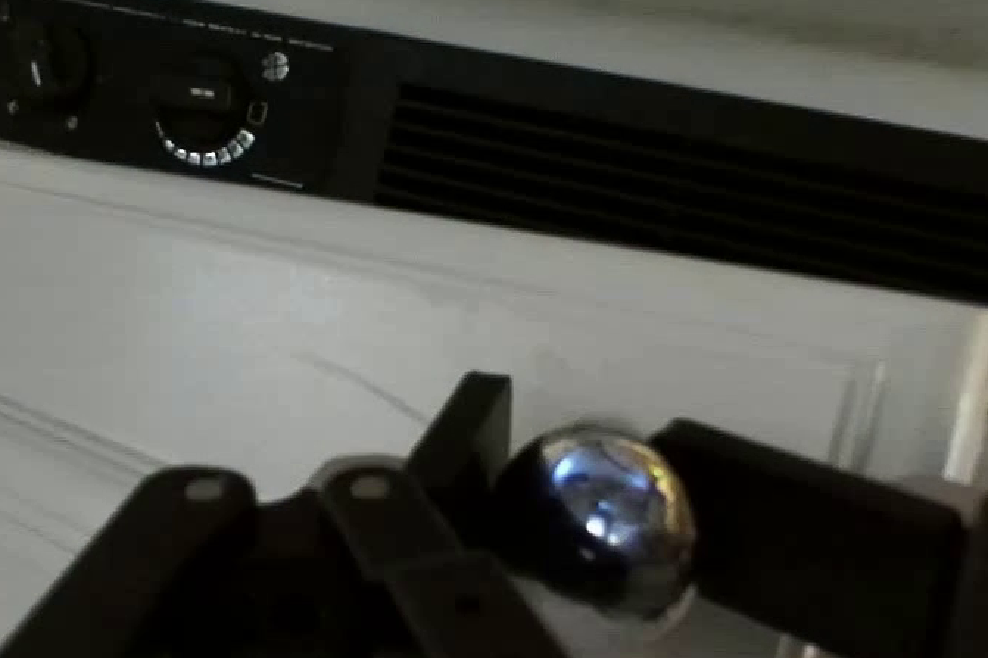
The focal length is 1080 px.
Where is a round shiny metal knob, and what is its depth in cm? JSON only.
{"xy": [611, 517], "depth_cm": 14.1}
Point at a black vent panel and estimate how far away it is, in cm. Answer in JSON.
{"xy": [700, 184], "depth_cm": 25.8}
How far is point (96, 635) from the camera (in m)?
0.098
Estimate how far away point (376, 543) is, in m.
0.110
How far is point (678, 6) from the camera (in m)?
0.255
